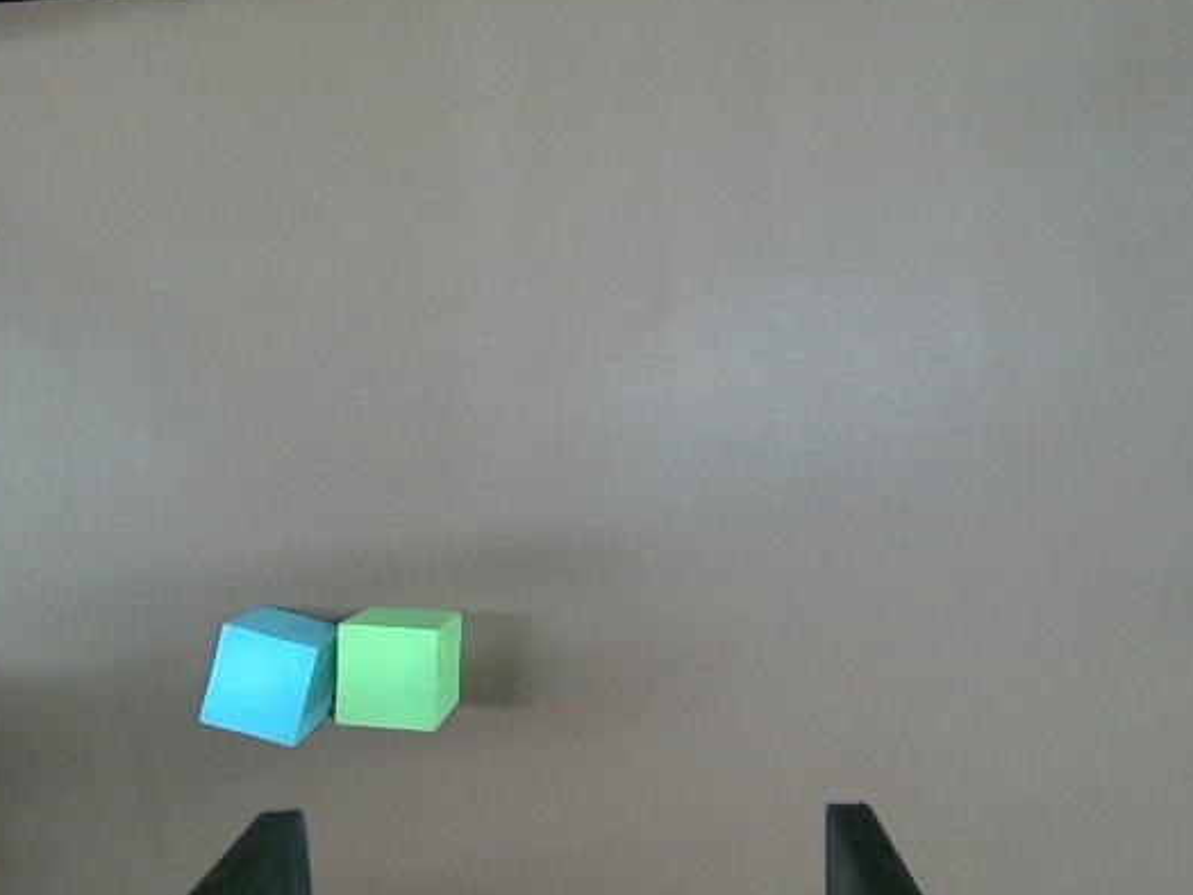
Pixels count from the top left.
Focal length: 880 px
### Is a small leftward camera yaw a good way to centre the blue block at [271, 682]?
yes

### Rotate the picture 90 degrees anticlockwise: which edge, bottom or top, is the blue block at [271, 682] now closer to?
bottom

